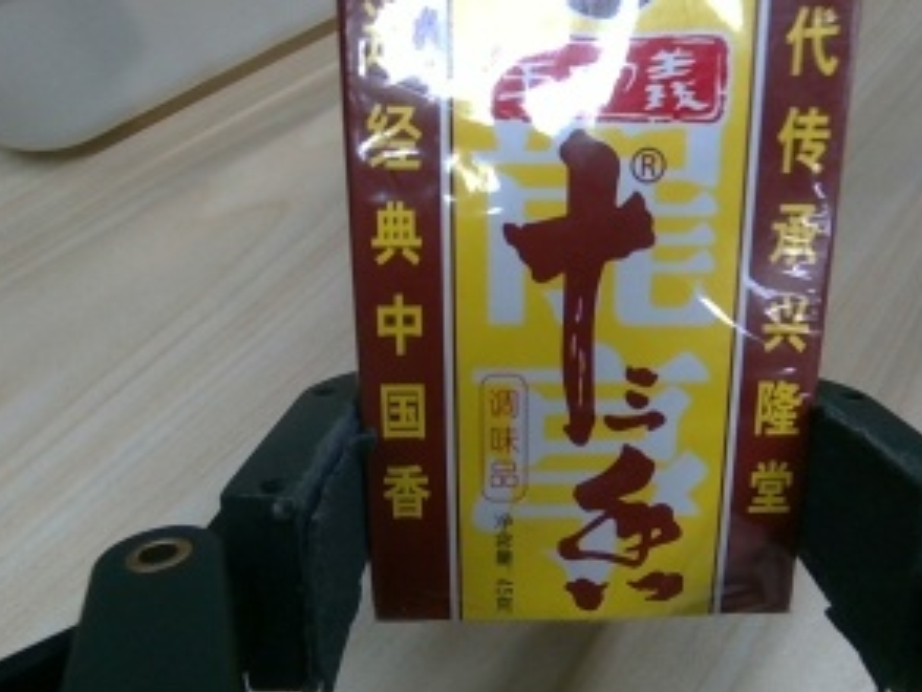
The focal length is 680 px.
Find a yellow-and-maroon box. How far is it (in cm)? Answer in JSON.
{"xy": [596, 139], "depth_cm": 7.6}
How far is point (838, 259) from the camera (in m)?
0.183
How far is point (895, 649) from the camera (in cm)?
7.0
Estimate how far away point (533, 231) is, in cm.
7.8
